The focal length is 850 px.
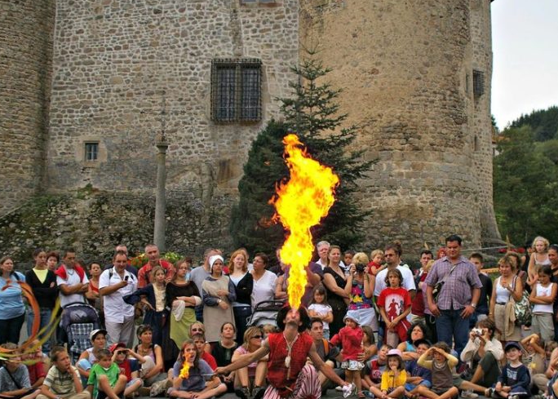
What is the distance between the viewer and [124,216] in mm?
24163

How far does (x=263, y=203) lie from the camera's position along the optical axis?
1967 cm

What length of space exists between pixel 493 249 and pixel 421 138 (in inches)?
232

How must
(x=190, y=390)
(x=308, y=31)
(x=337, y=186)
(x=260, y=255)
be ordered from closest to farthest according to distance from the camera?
(x=190, y=390) → (x=260, y=255) → (x=337, y=186) → (x=308, y=31)

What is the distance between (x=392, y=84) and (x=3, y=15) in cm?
1097

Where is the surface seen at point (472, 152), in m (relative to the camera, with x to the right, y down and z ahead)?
(5.05, -1.23, 22.14)

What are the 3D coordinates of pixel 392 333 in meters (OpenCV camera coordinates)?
(1.47, 1.72, 10.93)

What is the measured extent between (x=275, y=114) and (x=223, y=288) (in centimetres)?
1381

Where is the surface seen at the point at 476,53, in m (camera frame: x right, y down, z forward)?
(6.79, -5.03, 29.29)

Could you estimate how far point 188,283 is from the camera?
11.1 metres

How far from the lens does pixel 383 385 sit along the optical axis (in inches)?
378

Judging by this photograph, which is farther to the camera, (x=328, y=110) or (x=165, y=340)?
(x=328, y=110)

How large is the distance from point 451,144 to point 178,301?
12190mm

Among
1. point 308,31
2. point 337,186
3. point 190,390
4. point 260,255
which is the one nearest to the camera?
point 190,390

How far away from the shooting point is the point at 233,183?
24310 mm

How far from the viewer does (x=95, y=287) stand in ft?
39.2

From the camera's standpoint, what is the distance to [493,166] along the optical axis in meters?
43.8

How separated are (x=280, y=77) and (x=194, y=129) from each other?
2898 millimetres

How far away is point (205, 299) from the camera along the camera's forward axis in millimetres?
10963

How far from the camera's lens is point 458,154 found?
21.4m

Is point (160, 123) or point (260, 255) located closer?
point (260, 255)

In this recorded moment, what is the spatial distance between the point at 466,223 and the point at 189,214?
7.77 metres

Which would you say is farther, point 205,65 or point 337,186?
point 205,65
